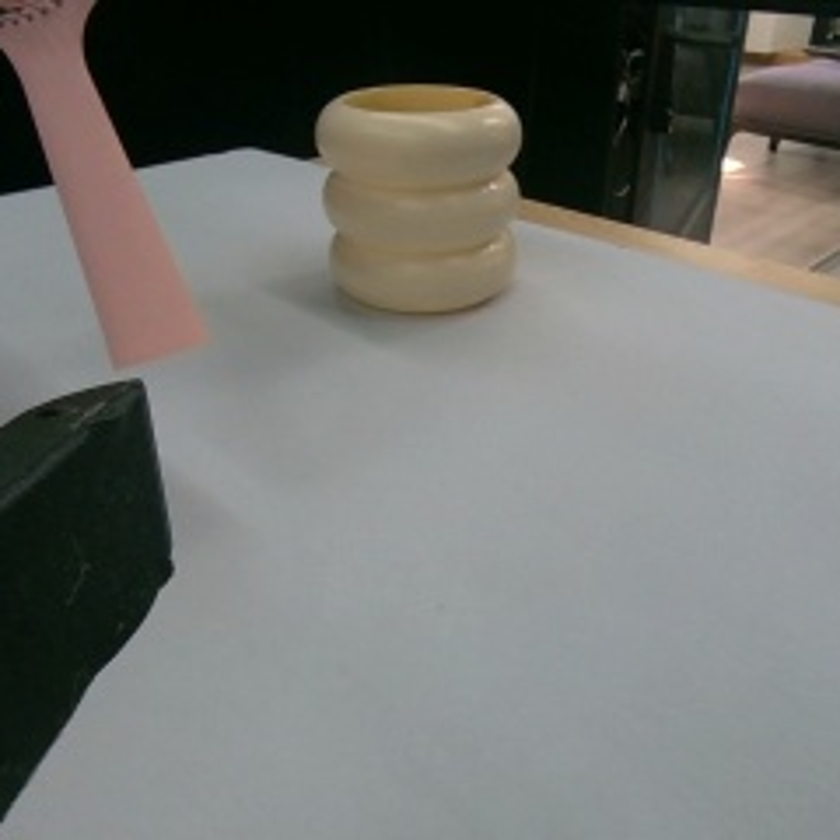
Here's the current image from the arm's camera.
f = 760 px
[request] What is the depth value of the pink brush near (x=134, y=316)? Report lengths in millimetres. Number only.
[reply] 230
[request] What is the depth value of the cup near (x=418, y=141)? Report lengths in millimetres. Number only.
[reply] 345
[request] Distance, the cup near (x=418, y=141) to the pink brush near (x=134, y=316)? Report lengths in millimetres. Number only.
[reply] 167
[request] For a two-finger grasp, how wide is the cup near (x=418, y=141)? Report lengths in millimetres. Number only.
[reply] 97
